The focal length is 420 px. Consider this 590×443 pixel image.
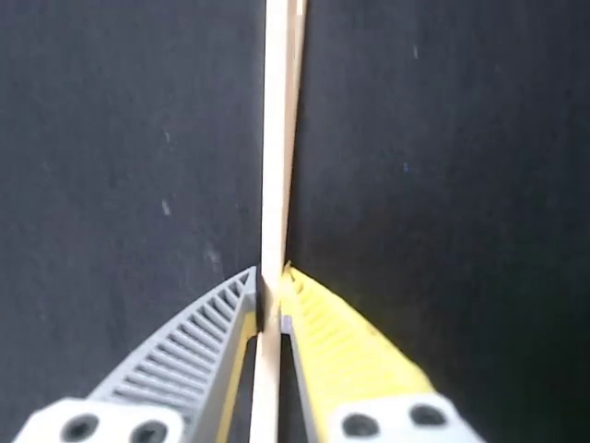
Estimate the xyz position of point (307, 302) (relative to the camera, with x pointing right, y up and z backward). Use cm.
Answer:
(0.6, -2.3, -11.0)

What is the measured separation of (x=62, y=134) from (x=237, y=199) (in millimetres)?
60

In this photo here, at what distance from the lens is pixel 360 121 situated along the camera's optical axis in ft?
0.412

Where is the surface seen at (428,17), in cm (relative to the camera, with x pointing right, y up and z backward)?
(4.0, 5.5, -11.7)

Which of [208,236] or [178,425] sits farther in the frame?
[208,236]

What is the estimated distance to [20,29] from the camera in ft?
0.416

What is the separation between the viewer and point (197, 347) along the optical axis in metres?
0.094

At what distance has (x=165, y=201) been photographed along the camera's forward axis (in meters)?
0.139

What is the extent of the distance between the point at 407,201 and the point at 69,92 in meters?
0.111

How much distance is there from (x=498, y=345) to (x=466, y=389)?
1.9 cm

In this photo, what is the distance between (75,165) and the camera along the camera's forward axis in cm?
13.8

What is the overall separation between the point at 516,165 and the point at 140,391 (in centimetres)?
11.7

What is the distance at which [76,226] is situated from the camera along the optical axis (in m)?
0.144

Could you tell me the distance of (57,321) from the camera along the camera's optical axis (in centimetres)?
15.6

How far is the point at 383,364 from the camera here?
89mm

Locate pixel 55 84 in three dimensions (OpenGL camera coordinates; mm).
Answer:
(-71, 41, -131)

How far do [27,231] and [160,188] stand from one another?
0.051 metres

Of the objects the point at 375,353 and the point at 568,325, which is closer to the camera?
the point at 375,353

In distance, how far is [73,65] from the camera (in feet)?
0.424

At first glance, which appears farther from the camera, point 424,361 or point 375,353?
point 424,361

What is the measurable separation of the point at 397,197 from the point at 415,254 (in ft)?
0.065
